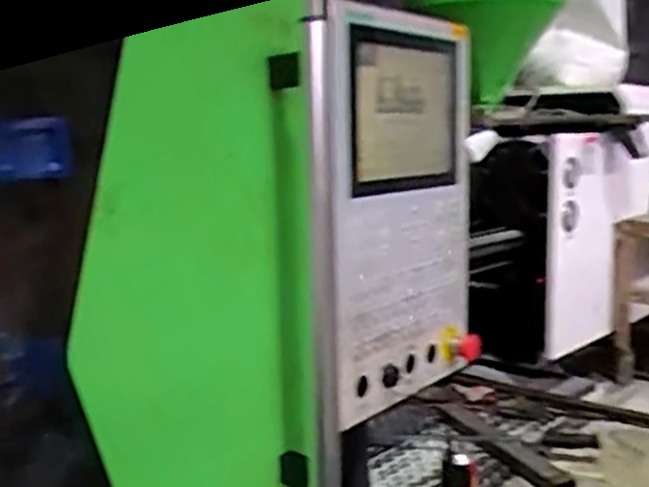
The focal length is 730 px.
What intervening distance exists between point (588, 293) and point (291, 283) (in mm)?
1328

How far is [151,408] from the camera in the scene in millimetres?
708

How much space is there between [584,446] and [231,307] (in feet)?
3.698

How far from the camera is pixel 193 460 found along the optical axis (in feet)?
2.472

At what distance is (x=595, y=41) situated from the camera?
2.295 meters

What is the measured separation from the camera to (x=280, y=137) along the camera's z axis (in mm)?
692

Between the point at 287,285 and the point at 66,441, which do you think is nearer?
the point at 287,285

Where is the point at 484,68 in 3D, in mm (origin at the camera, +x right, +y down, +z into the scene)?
(415, -453, 1873)

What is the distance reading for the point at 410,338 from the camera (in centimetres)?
91.3

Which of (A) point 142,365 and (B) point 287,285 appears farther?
(B) point 287,285

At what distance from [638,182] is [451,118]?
1163 mm

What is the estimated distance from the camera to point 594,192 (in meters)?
1.794

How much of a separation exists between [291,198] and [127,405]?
25.3cm

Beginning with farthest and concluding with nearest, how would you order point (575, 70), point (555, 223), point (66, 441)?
1. point (575, 70)
2. point (555, 223)
3. point (66, 441)

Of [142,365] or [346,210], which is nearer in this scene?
[142,365]

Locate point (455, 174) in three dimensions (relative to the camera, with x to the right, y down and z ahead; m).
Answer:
(0.176, -0.093, 0.972)

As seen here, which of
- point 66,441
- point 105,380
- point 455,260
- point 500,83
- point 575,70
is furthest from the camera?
point 575,70

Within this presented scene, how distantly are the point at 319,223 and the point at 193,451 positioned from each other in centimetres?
27.6

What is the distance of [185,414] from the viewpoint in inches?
28.79

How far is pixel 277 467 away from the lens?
0.761 m

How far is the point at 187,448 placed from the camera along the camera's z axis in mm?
748

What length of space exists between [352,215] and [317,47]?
0.213 meters

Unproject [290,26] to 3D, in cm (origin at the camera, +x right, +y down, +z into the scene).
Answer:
(-3.4, -22.0, 73.7)
